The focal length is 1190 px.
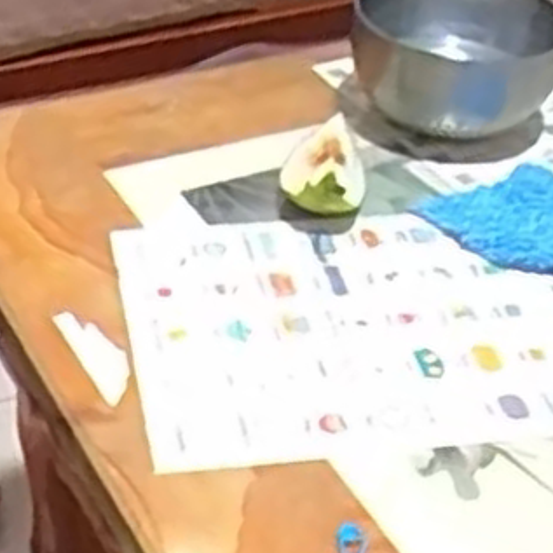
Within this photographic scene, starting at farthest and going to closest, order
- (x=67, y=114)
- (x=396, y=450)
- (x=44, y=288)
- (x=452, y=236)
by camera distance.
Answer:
(x=67, y=114) → (x=452, y=236) → (x=44, y=288) → (x=396, y=450)

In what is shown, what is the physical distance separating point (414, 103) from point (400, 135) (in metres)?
0.026

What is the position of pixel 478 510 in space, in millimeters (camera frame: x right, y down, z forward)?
(101, 117, 593)

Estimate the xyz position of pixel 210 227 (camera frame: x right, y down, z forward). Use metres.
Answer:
(-0.042, -0.031, 0.757)

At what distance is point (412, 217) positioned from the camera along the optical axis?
30.90 inches

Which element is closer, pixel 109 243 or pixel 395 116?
pixel 109 243

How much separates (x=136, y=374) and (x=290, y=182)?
19.0cm

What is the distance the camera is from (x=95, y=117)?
0.875 m

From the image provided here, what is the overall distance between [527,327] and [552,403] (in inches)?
2.71

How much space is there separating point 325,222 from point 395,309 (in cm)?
9.0

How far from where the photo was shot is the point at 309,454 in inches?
24.24

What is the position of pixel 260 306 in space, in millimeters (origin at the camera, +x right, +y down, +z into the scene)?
(-9, 18, 701)

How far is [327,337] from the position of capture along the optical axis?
2.259ft

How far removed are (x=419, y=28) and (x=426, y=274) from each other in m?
0.245

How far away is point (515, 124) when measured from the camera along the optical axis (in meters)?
0.891

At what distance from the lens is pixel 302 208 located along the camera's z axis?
30.21 inches

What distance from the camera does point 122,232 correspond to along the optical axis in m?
0.745

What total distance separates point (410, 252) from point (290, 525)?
25.0 cm

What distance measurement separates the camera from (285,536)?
0.564 metres

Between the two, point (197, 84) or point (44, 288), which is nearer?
point (44, 288)

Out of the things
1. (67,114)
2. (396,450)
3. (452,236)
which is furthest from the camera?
(67,114)

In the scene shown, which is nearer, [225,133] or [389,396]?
[389,396]

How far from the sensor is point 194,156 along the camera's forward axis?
82.9cm
